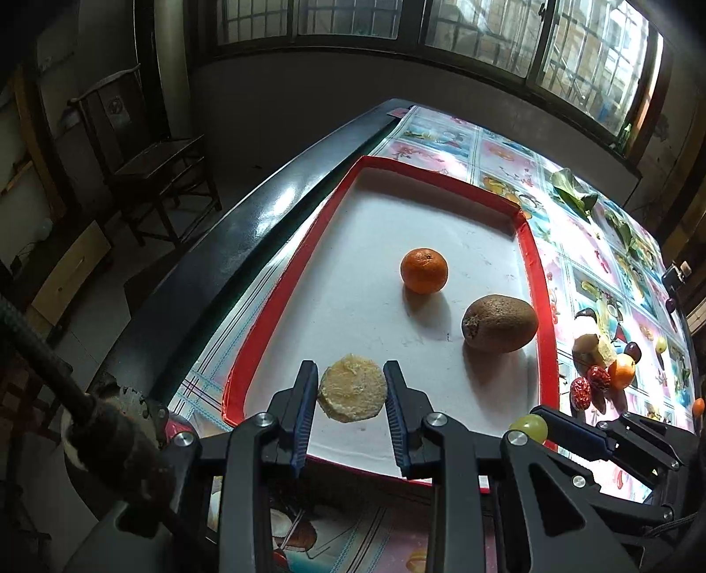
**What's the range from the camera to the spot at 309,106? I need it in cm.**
116.3 cm

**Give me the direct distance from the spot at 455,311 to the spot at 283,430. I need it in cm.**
16.4 cm

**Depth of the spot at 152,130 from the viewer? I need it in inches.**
37.9 in

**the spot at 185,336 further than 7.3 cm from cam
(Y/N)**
Y

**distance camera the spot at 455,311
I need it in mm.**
200 mm

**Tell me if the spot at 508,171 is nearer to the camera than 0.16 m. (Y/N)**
N

